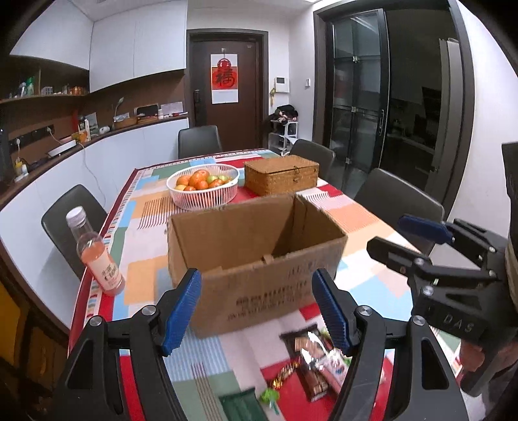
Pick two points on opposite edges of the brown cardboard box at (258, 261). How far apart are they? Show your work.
Actual size ≈ 19.8 cm
Opposite edges: (247, 200), (270, 318)
Apparent size = √((270 − 247)² + (318 − 200)²) = 120 px
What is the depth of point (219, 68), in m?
1.844
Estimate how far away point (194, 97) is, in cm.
194.3
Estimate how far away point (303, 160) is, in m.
0.747
